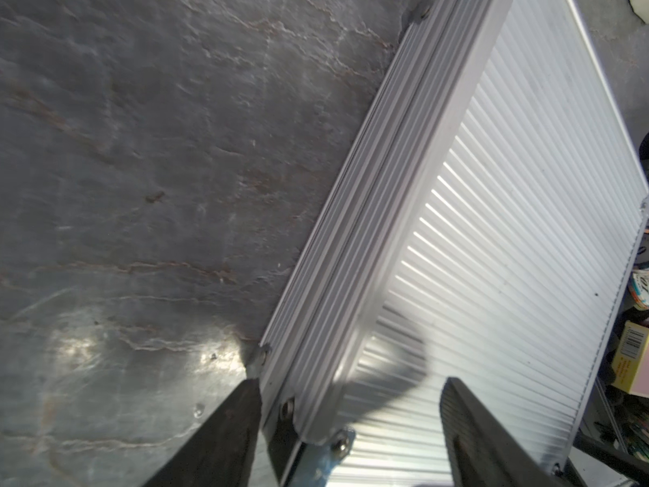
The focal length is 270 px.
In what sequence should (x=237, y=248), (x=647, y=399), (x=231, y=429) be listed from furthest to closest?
(x=647, y=399) → (x=237, y=248) → (x=231, y=429)

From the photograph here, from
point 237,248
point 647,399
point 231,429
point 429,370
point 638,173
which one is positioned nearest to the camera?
point 231,429

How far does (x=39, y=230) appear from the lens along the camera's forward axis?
100 millimetres

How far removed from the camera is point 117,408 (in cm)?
11.7

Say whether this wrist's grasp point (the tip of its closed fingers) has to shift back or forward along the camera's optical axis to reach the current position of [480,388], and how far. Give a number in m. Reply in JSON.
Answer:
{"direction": "forward", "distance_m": 0.021}

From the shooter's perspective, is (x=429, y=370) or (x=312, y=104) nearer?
(x=429, y=370)

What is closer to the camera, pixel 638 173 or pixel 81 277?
pixel 81 277

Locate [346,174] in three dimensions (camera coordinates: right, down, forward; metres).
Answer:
(0.011, -0.031, 0.131)

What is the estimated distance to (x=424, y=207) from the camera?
8.7 centimetres

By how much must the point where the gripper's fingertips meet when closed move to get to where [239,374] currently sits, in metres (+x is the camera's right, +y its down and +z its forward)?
(-0.048, 0.010, 0.040)

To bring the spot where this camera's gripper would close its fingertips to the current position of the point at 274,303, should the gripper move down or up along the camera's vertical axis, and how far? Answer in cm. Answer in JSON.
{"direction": "up", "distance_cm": 2.1}

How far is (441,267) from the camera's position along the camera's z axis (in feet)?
0.320

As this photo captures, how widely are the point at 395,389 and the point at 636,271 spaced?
30.7 centimetres

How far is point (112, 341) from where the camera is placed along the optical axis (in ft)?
0.371

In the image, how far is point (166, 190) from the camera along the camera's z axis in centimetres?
11.3

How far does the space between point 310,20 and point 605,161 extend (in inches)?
6.68

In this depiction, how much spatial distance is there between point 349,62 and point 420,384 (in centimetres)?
14.2

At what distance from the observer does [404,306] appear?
93 millimetres

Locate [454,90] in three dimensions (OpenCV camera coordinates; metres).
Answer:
(0.043, -0.047, 0.086)

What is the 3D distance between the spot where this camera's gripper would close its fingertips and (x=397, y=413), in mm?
21

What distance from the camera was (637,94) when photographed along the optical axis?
28.9cm

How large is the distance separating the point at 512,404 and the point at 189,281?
0.161m

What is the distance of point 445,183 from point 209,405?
0.137 metres

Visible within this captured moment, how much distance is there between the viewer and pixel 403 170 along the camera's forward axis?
0.090m

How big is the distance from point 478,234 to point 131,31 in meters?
0.146

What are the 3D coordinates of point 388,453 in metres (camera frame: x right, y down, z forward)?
(0.024, 0.073, 0.101)
